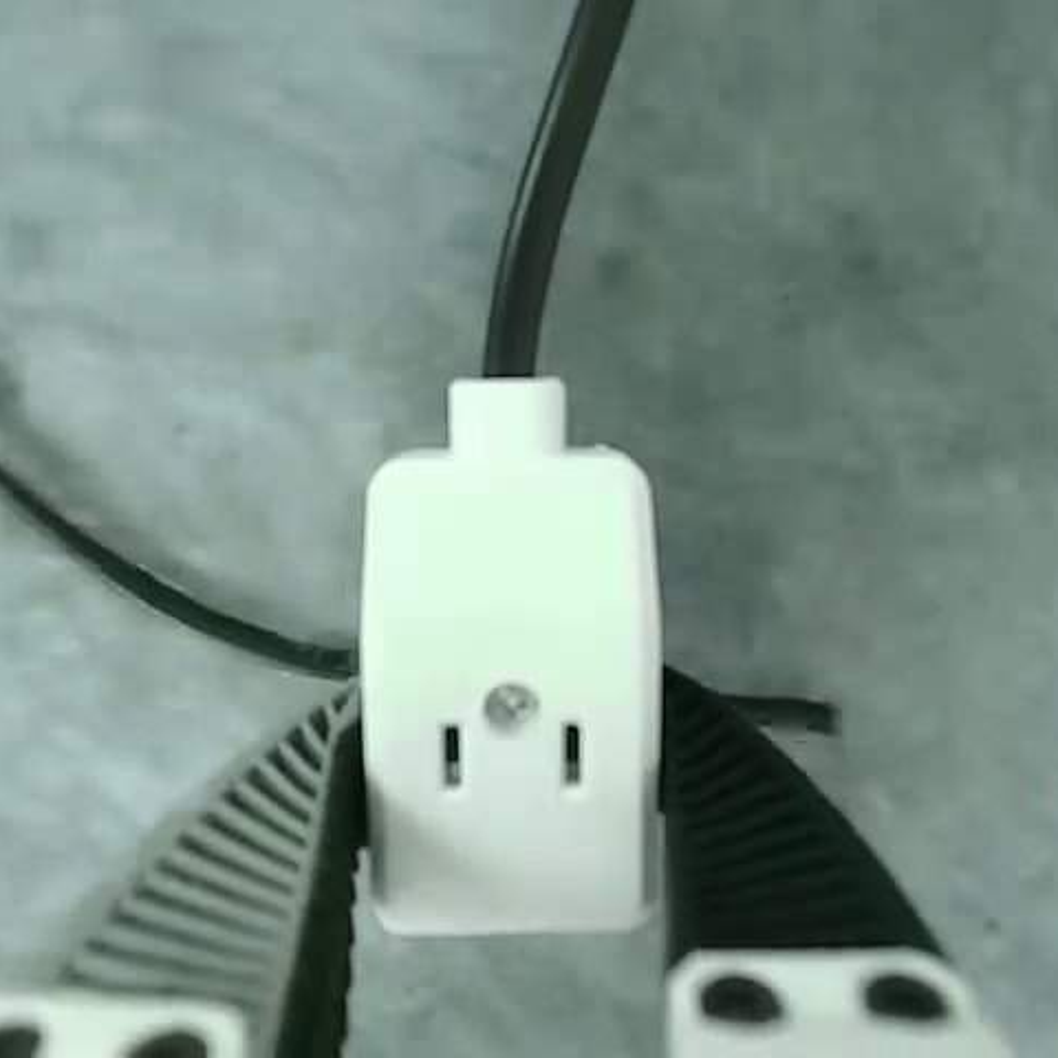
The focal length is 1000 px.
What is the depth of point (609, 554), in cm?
10.2
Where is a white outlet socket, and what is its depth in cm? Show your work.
Pixel: (508, 574)
Endpoints: (511, 380), (511, 933)
Size in the image = 933 - 380 = 553 px
Physical size ≈ 5.7 cm
Depth = focal length * physical size / size in the image = 1000 * 5.7 / 553 = 10.3 cm
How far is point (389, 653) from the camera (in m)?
0.10
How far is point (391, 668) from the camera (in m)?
0.10
